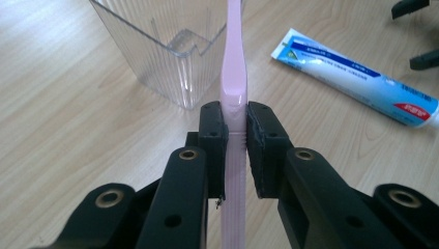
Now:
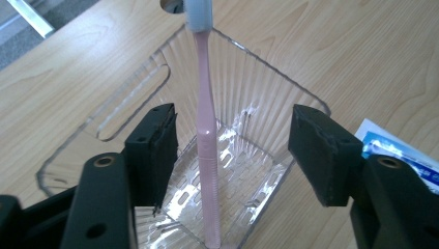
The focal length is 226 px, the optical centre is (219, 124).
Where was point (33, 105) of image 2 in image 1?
[34, 20]
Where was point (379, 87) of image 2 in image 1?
[302, 13]
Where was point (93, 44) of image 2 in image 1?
out of view
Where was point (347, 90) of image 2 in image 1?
[281, 14]
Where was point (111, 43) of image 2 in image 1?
out of view
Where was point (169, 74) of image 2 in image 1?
out of view
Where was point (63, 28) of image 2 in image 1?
out of view
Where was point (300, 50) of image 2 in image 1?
out of view
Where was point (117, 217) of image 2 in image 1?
on the gripper
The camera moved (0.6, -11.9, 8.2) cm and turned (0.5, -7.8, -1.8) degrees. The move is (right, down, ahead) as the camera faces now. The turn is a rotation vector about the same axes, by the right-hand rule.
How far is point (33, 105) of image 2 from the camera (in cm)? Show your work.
In image 1: (34, 20)
Lens distortion: small
Without the rotation = (34, 20) rotated by (-0.5, 7.8, 1.8) degrees = (84, 27)
Disparity in y = 27 − 105 = -78 px
Pixels from centre = 27 − 124 = -97 px
Depth = (focal length × move down − pixels from centre × move ahead) ÷ disparity = (226 × (-11.9) − (-97) × 8.2) ÷ (-78) = (-2689.4 − (-795.4)) ÷ (-78) = -1894 ÷ (-78) = 24.3 cm
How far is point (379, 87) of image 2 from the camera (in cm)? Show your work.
In image 1: (302, 13)
Lens distortion: small
Without the rotation = (302, 13) rotated by (-0.5, 7.8, 1.8) degrees = (342, 12)
Disparity in y = 12 − 87 = -75 px
Pixels from centre = 12 − 124 = -112 px
Depth = (focal length × move down − pixels from centre × move ahead) ÷ disparity = (226 × (-11.9) − (-112) × 8.2) ÷ (-75) = (-2689.4 − (-918.4)) ÷ (-75) = -1771 ÷ (-75) = 23.6 cm
